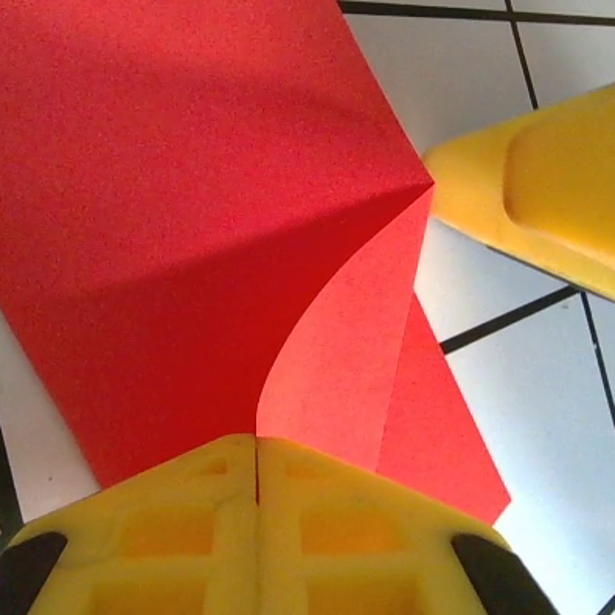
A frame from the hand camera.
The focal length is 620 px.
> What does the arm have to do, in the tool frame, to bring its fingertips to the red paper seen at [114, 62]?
2.8 cm left, 5.0 cm up, 6.2 cm forward
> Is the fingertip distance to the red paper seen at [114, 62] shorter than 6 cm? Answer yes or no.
No
